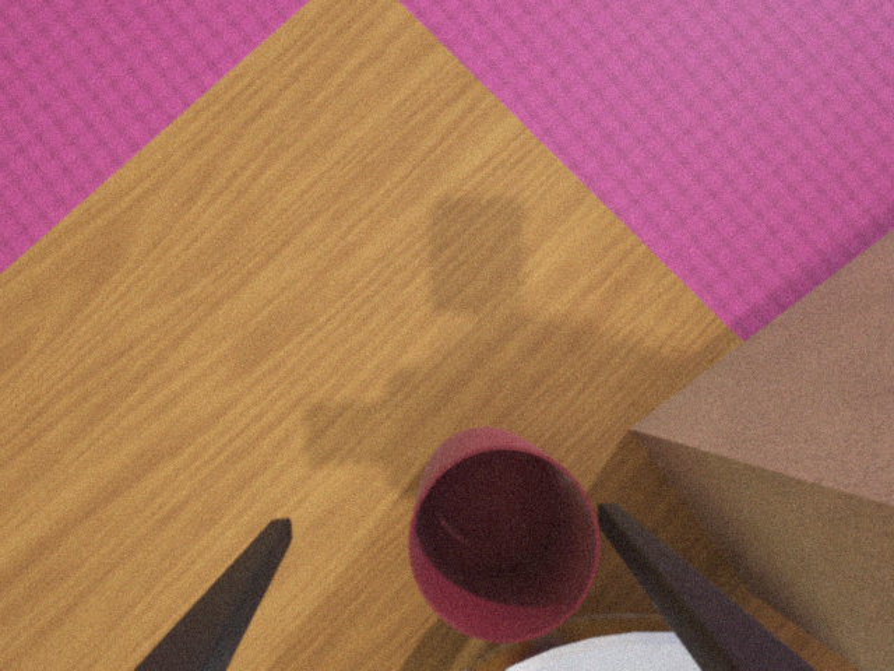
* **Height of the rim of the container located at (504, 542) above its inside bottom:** 0.048 m
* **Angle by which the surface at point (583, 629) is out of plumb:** 6°
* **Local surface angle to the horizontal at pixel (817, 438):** 90°
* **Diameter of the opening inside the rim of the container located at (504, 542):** 0.052 m
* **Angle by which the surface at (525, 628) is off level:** 89°
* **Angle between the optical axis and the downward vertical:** 5°
